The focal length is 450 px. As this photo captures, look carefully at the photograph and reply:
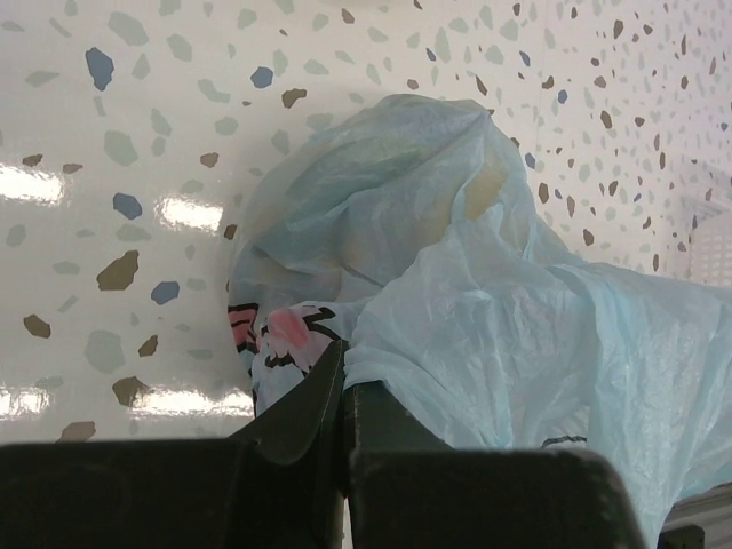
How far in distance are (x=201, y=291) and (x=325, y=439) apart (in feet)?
0.682

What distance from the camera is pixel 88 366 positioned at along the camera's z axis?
0.233 meters

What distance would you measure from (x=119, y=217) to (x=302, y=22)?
171mm

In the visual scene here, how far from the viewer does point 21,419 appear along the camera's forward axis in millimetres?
218

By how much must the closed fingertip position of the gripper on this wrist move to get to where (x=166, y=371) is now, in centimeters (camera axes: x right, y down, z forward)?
(-10.9, 2.8, 10.3)

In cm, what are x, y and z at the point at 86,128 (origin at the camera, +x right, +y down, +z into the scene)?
(-15.1, -7.8, 23.1)

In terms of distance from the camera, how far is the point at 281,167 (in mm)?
275

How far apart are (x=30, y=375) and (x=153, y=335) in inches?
2.30

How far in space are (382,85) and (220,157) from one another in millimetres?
132

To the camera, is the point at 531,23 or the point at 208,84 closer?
the point at 208,84

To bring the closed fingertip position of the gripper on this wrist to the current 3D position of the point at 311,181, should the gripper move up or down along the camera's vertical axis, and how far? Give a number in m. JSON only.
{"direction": "up", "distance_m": 0.075}

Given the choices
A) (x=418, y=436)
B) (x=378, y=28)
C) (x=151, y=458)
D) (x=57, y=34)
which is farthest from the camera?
(x=378, y=28)

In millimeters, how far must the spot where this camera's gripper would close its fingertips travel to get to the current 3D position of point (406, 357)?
32

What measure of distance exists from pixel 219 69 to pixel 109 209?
10.5 cm

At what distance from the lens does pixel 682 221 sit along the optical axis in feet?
1.759

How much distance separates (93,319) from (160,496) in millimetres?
243

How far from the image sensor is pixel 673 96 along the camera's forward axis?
52.5cm

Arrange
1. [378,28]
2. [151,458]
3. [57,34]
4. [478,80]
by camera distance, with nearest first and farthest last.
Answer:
[151,458], [57,34], [378,28], [478,80]

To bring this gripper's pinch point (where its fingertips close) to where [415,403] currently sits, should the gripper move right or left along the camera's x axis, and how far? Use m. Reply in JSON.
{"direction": "right", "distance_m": 0.019}

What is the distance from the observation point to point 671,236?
0.524 m

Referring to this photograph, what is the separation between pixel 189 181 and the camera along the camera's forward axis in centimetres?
25.7

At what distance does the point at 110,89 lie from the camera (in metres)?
0.237

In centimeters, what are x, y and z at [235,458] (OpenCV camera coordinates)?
(-1.1, 1.4, 3.4)

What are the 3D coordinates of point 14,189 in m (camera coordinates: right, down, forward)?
(-0.177, -0.044, 0.217)

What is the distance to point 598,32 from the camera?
0.451 meters

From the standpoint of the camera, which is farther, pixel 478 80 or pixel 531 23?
pixel 531 23

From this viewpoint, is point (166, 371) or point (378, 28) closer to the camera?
point (166, 371)
